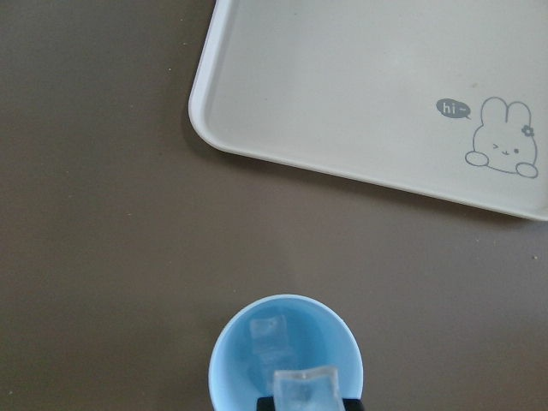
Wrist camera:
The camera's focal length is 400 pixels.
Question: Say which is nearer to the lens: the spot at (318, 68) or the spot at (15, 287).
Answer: The spot at (15, 287).

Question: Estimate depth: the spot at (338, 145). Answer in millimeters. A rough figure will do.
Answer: 306 millimetres.

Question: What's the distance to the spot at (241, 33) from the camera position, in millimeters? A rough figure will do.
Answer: 319 millimetres.

